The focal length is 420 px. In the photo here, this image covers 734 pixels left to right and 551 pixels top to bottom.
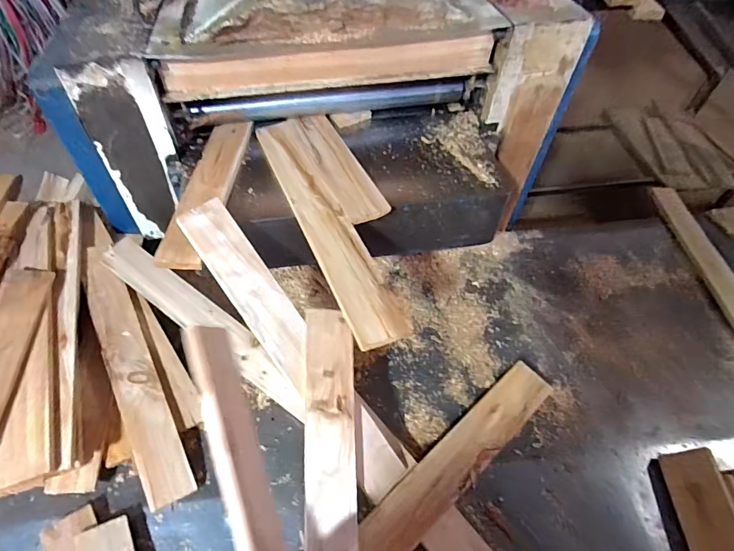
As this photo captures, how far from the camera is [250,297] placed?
564 mm

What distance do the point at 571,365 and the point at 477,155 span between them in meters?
0.409

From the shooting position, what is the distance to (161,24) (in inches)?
24.89

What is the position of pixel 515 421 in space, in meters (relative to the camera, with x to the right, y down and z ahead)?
(0.232, 0.232, 0.691)

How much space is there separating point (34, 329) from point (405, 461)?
0.607 m

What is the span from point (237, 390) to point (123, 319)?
13.23 inches

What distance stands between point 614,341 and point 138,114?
0.929m

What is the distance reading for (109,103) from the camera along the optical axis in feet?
1.962

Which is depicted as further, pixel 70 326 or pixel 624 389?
pixel 624 389

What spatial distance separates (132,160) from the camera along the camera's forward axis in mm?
681

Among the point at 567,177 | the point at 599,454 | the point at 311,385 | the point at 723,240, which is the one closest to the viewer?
the point at 311,385

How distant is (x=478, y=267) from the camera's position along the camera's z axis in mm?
922

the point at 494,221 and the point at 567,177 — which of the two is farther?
the point at 567,177

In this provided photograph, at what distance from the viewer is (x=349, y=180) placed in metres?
0.663

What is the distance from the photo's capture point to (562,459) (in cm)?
68.7

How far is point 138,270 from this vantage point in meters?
0.727

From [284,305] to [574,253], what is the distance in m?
0.680

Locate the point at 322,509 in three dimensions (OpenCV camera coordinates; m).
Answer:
(-0.059, 0.299, 0.529)

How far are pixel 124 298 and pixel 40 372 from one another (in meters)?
0.176

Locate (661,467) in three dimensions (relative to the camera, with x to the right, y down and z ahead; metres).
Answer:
(0.438, 0.289, 0.679)

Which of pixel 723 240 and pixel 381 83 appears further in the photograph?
pixel 723 240

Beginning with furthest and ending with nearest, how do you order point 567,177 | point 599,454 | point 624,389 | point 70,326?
point 567,177
point 624,389
point 599,454
point 70,326

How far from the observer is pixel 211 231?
55.2 centimetres
